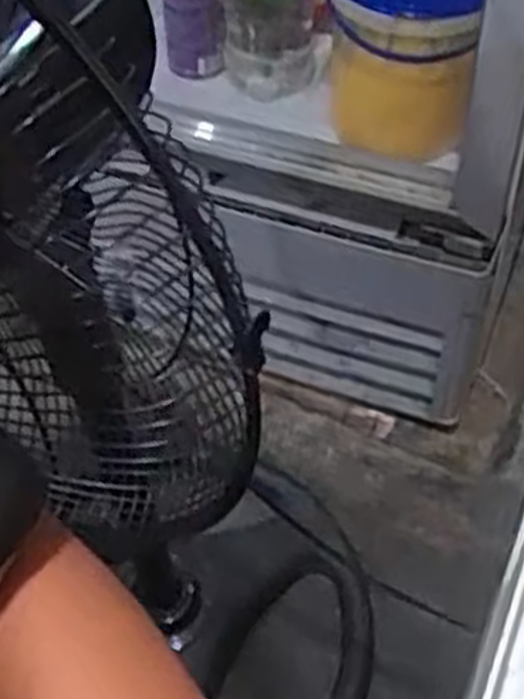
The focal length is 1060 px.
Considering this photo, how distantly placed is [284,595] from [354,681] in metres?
0.11

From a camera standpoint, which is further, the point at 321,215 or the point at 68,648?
the point at 321,215

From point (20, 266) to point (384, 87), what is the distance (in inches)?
22.21

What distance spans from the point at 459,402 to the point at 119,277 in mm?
760

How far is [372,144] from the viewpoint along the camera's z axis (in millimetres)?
1081

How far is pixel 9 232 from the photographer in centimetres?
50.7

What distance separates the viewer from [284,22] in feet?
3.50

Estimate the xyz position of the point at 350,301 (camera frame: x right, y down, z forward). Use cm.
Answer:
(9.3, -5.1, 112.7)

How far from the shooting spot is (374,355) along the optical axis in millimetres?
1185

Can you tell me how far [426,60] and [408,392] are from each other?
1.349 feet

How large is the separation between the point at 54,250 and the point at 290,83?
2.327ft

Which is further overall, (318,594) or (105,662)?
(318,594)

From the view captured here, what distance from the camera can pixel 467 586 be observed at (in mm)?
1137

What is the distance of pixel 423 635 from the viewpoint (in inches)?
42.27

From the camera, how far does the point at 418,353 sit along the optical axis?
1.15 m

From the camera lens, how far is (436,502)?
1220mm

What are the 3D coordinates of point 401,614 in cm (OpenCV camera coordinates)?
(13.7, 26.1, 108.3)

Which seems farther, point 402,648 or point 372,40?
point 402,648

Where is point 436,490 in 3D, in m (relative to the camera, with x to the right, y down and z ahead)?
(0.196, 0.158, 1.224)

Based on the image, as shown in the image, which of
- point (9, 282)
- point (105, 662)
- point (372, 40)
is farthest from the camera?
point (372, 40)

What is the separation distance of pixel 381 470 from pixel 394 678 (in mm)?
249

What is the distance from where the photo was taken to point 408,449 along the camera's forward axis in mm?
1258

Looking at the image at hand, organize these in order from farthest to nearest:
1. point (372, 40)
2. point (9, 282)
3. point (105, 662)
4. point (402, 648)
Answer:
point (402, 648) → point (372, 40) → point (9, 282) → point (105, 662)
